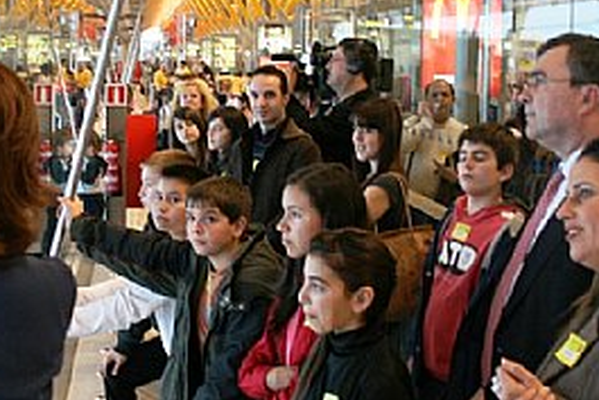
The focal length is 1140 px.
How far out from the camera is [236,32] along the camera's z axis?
162 feet

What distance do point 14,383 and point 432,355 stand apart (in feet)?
7.31

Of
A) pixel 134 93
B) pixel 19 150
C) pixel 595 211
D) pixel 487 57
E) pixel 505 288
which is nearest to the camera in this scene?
pixel 19 150

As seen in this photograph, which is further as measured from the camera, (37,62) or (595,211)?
(37,62)

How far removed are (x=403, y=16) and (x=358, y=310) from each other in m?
8.11

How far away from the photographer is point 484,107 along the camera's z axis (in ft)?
26.8

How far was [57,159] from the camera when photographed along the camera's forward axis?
1061 centimetres

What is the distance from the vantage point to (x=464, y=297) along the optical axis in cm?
358

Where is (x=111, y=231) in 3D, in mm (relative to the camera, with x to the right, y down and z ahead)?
(-607, 103, 3661)

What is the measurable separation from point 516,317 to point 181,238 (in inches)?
51.0

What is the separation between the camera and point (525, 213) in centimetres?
372

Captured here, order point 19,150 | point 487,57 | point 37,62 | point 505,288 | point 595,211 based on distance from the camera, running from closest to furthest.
point 19,150
point 595,211
point 505,288
point 487,57
point 37,62

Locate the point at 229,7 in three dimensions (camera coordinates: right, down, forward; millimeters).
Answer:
(-3960, -10880, 64053)

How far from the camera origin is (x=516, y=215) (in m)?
3.57

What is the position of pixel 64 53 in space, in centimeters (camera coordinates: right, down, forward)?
(-337, -211, 1608)

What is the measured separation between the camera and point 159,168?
4.03 m

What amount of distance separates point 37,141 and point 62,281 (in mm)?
216

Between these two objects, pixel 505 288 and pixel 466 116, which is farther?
pixel 466 116

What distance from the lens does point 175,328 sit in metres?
3.62

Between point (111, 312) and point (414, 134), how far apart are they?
447 cm

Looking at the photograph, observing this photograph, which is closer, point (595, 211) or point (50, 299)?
point (50, 299)

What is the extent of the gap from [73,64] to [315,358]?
16.6 meters

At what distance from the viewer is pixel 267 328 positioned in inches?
131
